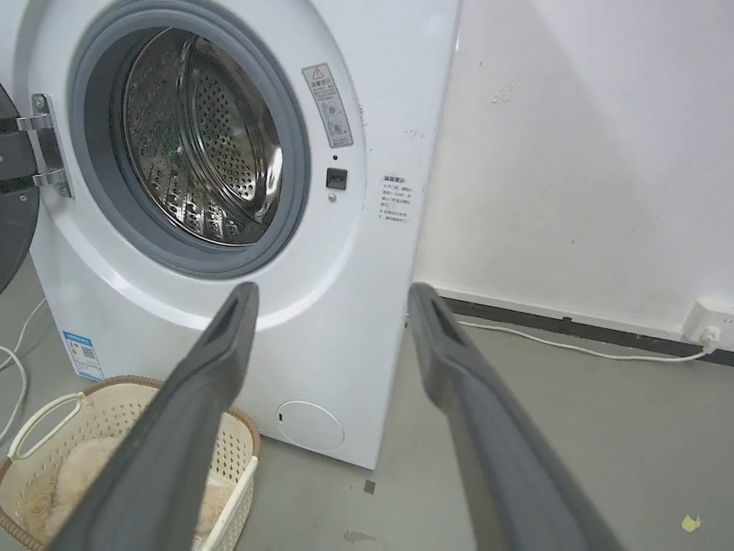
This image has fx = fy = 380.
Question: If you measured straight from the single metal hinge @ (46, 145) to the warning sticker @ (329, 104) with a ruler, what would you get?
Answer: 40.7 centimeters

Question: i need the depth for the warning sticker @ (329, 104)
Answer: 37.5 centimeters

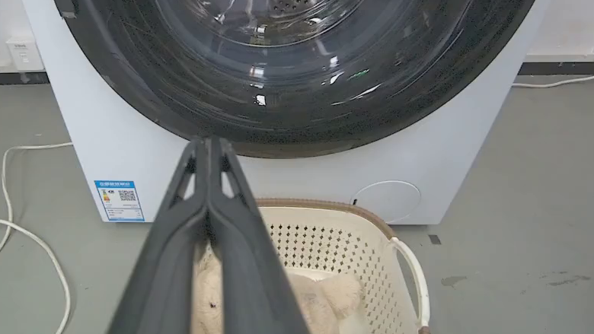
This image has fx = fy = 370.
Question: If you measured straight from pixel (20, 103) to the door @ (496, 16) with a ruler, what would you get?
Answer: 114.8 centimeters

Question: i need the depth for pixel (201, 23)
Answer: 44.1 centimeters

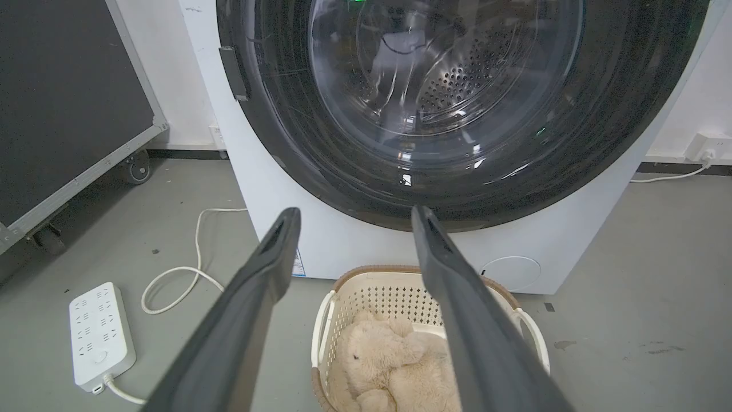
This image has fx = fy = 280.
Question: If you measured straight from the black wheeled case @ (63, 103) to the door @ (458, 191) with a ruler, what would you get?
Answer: 103.2 centimeters

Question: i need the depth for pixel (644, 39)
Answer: 25.5 centimeters

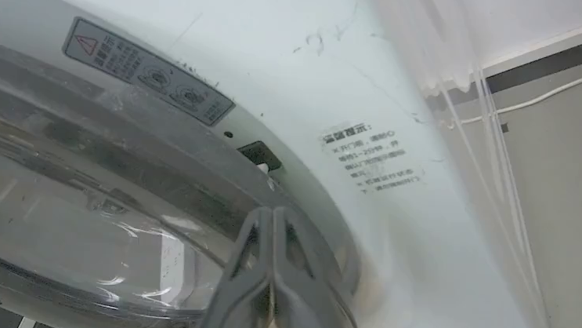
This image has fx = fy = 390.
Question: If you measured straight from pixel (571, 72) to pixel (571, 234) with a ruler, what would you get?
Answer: 32.0 centimeters

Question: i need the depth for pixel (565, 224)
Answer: 57.5 centimeters

